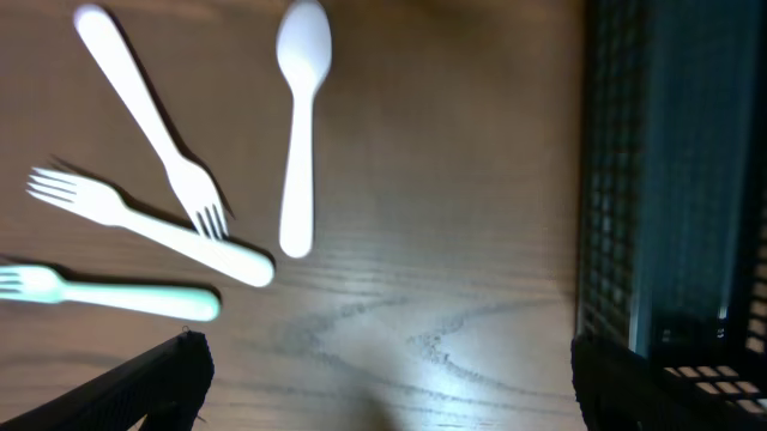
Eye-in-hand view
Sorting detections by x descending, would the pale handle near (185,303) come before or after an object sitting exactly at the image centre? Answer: after
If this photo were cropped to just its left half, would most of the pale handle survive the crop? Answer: yes
